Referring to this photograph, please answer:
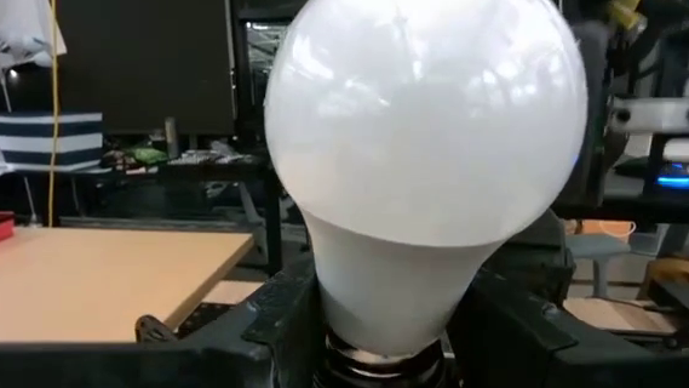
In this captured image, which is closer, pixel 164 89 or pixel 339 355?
pixel 339 355

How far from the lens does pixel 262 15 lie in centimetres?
312.4

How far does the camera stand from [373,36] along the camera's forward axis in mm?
63

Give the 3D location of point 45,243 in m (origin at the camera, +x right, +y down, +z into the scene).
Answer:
(-0.627, 0.103, 0.799)

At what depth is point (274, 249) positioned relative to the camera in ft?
7.010

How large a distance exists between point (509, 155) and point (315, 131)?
1.23 inches

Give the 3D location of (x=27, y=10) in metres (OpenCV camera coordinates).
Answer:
(-2.488, -1.438, 3.023)

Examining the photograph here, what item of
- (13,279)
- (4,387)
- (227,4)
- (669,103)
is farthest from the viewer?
(227,4)

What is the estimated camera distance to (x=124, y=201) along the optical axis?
321.5 centimetres

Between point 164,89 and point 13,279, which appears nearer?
point 13,279

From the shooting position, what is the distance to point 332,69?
65 millimetres

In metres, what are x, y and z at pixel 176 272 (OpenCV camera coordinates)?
(-0.287, 0.133, 0.658)

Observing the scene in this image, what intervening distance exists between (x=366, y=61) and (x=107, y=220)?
11.955ft

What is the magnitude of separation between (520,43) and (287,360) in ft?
0.205

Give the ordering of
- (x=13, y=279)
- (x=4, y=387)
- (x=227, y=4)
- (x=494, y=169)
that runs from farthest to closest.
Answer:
(x=227, y=4) > (x=13, y=279) > (x=494, y=169) > (x=4, y=387)

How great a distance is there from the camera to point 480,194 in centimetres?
6.3

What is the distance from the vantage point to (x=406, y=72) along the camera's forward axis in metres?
0.061

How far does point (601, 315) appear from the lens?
50.1 centimetres

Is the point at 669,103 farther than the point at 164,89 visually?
No

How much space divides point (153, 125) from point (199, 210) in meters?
0.797

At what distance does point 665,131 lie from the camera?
0.435 ft

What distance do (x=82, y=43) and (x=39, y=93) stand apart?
1.927 feet

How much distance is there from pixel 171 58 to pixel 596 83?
344.2 cm
